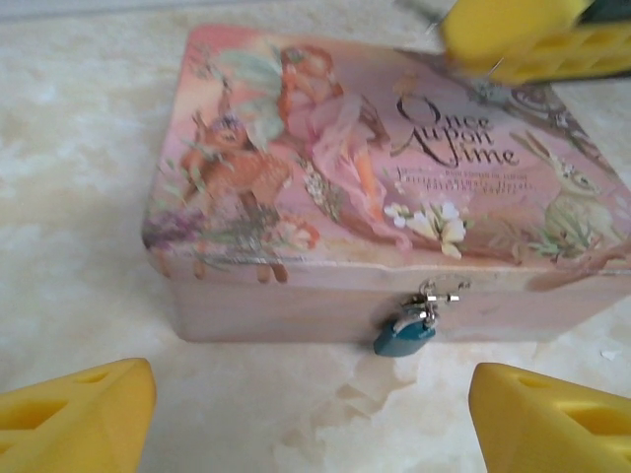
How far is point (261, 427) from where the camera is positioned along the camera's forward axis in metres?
0.188

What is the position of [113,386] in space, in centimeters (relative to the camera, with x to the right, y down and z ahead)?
(-3.9, 2.9, 7.6)

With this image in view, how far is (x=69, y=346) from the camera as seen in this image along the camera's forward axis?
0.195 metres

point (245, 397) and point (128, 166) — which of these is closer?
point (245, 397)

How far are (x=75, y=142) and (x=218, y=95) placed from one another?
14.7cm

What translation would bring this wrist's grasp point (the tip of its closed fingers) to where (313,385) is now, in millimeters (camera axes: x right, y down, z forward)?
(1, 43, 110)

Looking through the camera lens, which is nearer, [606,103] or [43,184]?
[43,184]

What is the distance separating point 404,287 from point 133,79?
0.987ft

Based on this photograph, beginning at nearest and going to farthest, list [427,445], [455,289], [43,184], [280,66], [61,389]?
1. [61,389]
2. [455,289]
3. [427,445]
4. [280,66]
5. [43,184]

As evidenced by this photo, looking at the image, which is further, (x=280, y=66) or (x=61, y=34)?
(x=61, y=34)

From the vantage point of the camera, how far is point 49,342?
0.639 ft

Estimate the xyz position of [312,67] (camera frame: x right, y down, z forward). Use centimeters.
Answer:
(0.2, -10.2, 22.9)

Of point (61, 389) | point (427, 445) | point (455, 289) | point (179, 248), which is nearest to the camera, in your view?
point (61, 389)

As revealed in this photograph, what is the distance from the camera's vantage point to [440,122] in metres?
0.219

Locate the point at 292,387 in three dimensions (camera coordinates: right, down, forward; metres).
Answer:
(-0.009, 0.077, 0.201)

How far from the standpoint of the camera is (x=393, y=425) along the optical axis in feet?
0.650

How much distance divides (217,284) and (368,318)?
0.078 metres

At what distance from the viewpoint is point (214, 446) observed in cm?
17.9

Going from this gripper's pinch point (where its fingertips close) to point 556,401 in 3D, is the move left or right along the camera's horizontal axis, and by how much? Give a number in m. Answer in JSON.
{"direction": "right", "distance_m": 0.045}

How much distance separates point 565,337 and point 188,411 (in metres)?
0.232

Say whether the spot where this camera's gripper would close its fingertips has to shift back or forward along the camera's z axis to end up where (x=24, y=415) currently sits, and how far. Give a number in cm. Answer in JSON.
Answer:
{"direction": "back", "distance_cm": 2.3}

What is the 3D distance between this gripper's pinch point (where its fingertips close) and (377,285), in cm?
7.5

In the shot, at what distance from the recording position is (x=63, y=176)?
0.258 meters

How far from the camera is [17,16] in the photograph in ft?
1.212

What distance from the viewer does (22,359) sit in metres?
0.188

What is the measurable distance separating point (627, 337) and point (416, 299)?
0.608 feet

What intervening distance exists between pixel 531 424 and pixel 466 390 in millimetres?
161
